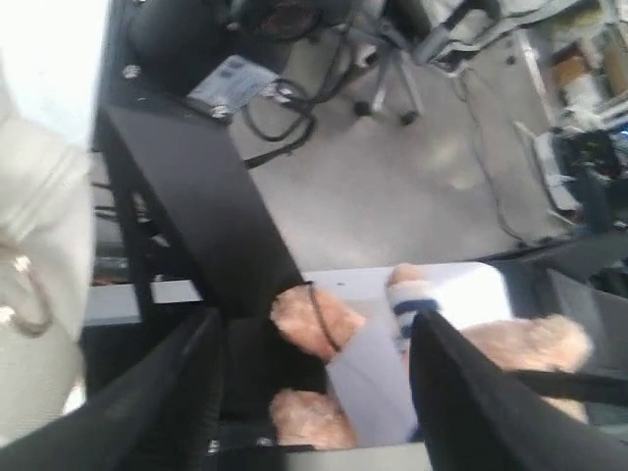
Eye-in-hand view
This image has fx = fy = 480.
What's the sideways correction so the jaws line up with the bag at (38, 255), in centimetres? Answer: 9.2 to the left
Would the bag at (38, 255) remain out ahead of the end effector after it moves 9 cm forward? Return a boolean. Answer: False
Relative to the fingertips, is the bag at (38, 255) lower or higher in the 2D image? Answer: Higher
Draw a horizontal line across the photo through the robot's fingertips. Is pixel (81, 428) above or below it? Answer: Below
